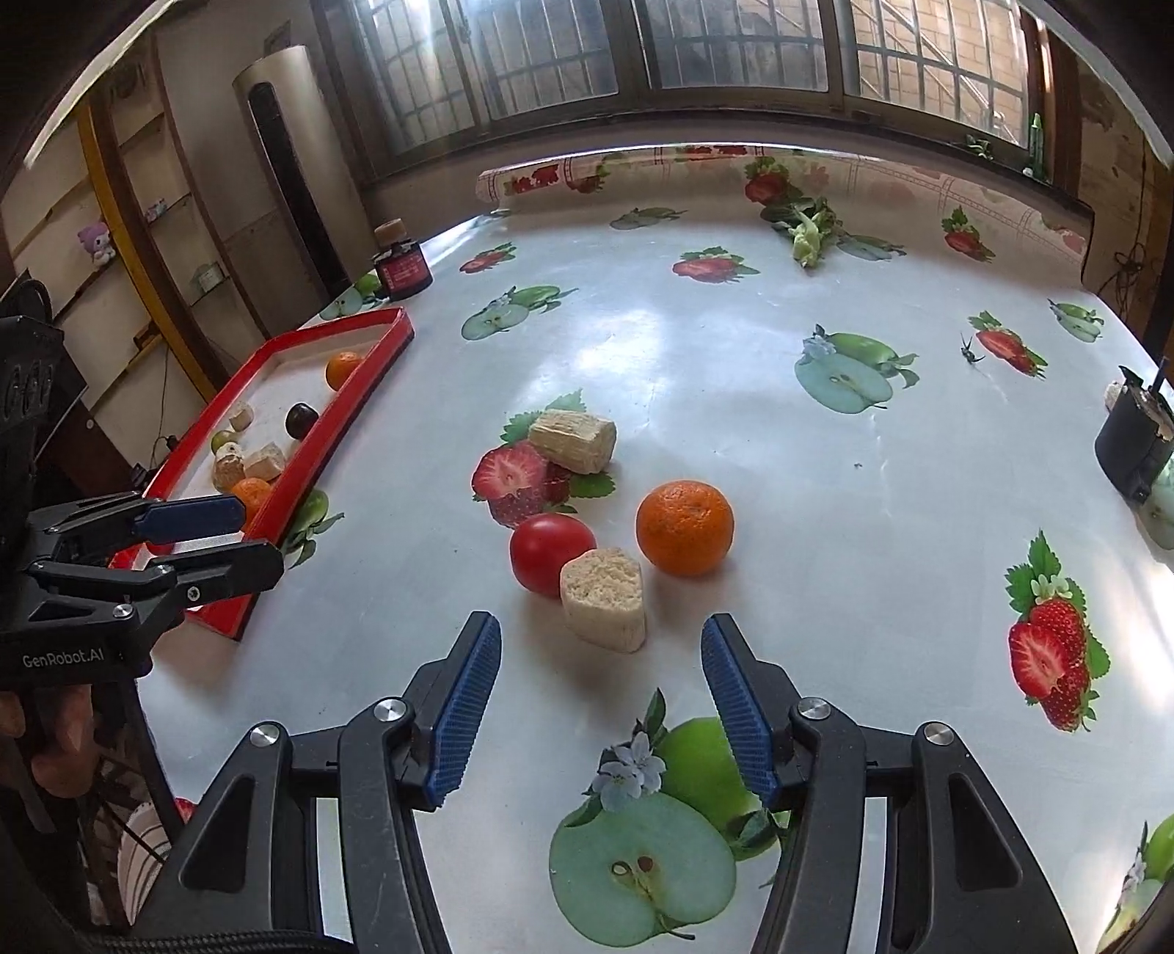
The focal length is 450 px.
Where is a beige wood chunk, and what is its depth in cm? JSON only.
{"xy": [572, 439], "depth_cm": 19.7}
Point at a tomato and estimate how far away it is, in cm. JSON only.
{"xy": [544, 541], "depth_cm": 16.0}
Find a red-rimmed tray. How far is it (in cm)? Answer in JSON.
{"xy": [283, 372], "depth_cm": 37.4}
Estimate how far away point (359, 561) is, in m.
0.21
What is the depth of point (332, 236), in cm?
143.5
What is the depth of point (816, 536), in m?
0.17
